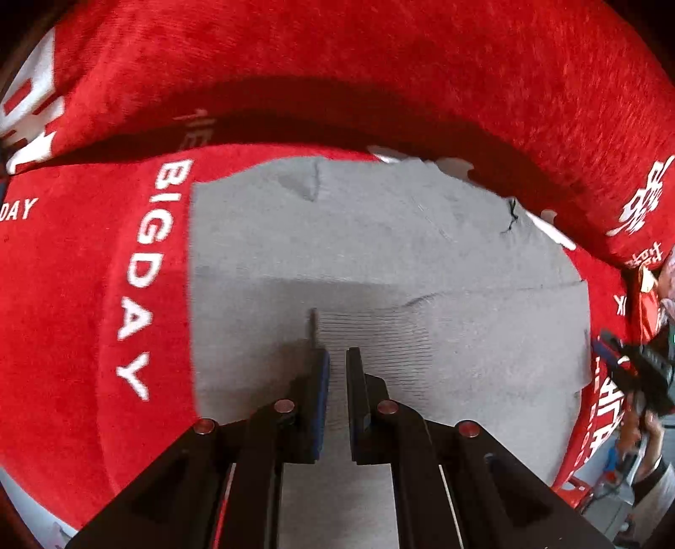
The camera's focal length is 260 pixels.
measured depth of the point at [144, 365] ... 135 mm
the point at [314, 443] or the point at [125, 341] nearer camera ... The point at [314, 443]
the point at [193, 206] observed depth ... 154 mm
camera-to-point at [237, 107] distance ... 149 mm
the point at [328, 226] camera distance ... 173 mm
